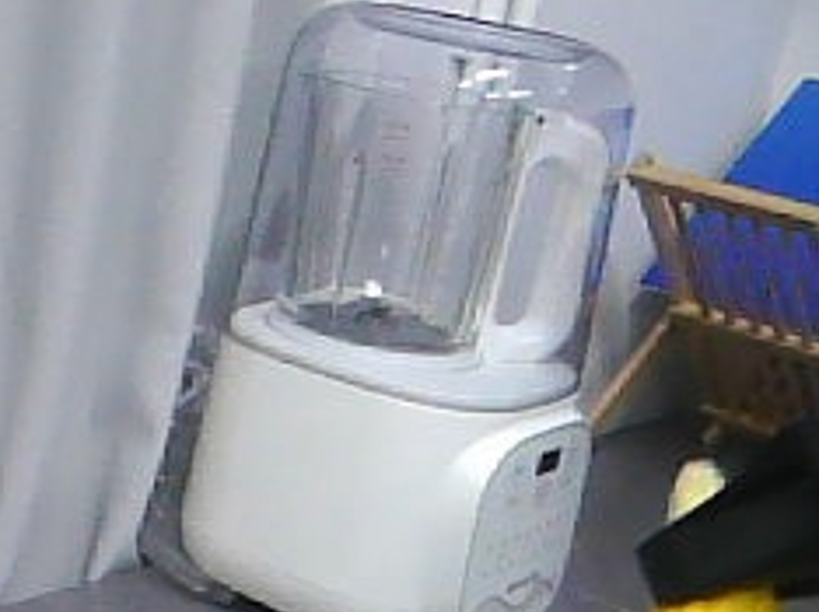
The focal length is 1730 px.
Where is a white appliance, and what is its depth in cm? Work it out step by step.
Location: (393, 449)
Edge pixels: (235, 294), (577, 370)
Size in the image = sqrt((577 - 235)^2 + (370 - 294)^2) = 350 px
Physical size: about 21.2 cm
Depth = focal length * physical size / size in the image = 1730 * 21.2 / 350 = 104.8 cm
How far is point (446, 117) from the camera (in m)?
0.98
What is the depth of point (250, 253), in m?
1.05
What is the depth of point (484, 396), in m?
0.97
